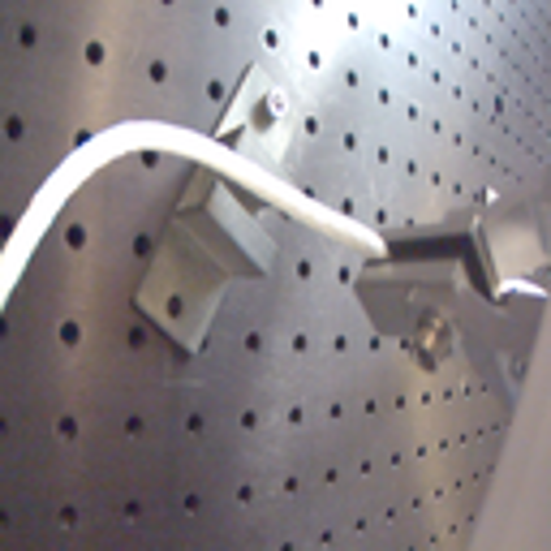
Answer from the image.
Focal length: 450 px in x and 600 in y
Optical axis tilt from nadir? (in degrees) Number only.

36

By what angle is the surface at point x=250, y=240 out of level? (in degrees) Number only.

5

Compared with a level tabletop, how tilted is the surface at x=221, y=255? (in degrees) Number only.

88

